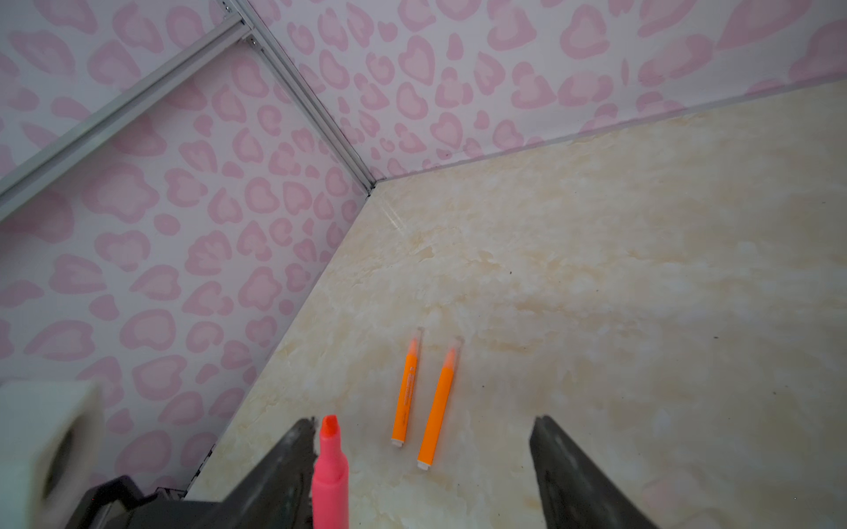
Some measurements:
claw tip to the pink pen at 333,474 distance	4.7 cm
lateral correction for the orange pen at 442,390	right
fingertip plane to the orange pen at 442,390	18.0 cm
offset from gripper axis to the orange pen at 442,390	right by 2.7 cm and down by 18.3 cm
